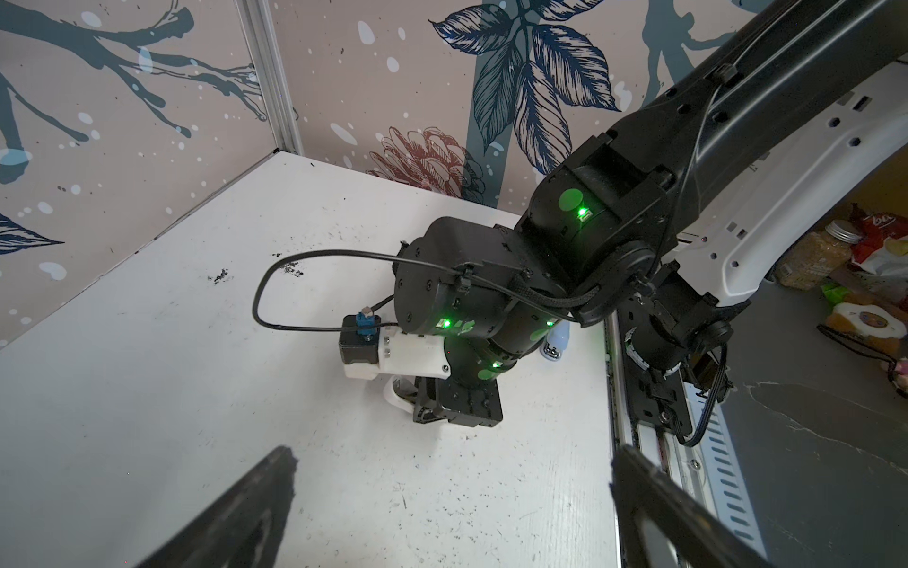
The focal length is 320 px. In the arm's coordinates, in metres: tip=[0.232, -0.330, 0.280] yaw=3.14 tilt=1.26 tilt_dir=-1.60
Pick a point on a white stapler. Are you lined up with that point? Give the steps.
White stapler: at (398, 392)
Spot straight below the gripper: below the picture
Offset right in the picture ≈ -0.036 m
Offset up in the picture ≈ 0.129 m
Picture right, in the arm's axes = (cos(yaw), sin(yaw)) = (cos(3.14), sin(3.14)) = (-1.000, 0.002)
Picture up, in the arm's axes = (-sin(yaw), cos(yaw)) = (-0.002, -1.000)
Move = offset right × picture right + offset up × picture up = -0.036 × (-1.000, 0.002) + 0.129 × (-0.002, -1.000) = (0.036, -0.129) m
Target = tip + move = (0.232, -0.330) + (0.036, -0.129) = (0.268, -0.459) m
Distance to move = √(0.036² + (-0.129)²) = 0.134 m
Lined up (within 0.02 m)? 0.134 ≥ 0.02, so no
